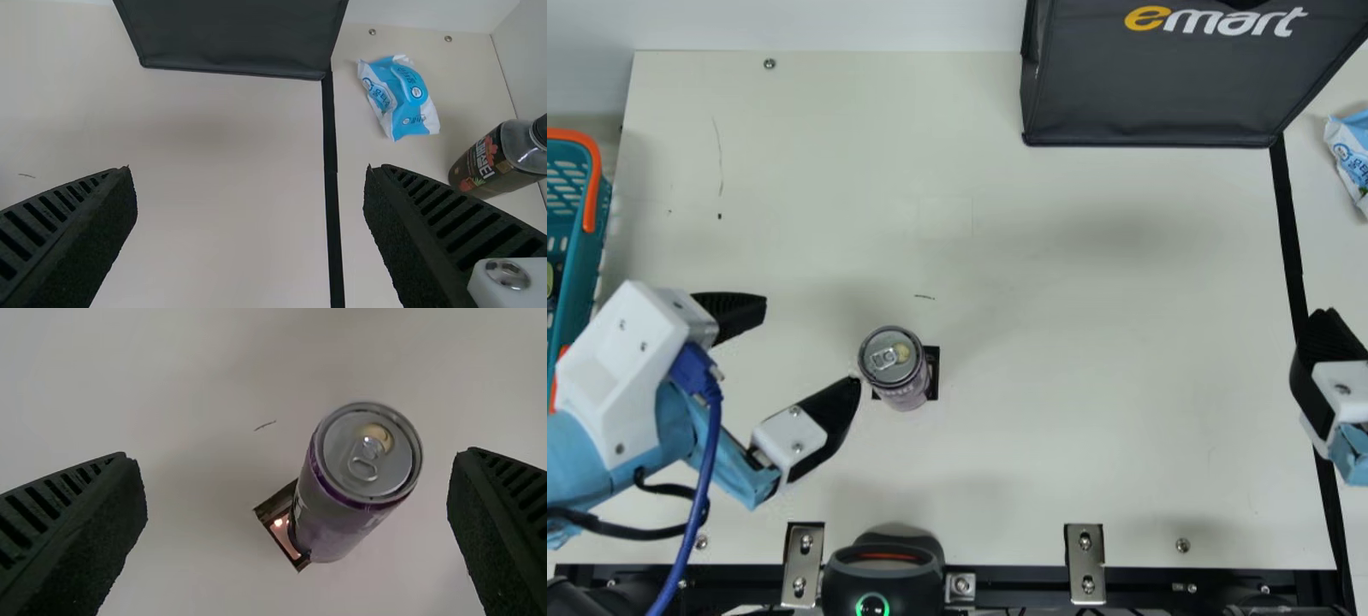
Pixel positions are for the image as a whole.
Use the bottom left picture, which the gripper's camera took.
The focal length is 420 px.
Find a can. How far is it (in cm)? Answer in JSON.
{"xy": [355, 481], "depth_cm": 19.5}
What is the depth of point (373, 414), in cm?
21.0
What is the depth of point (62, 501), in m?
0.09
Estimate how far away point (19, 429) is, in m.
0.33
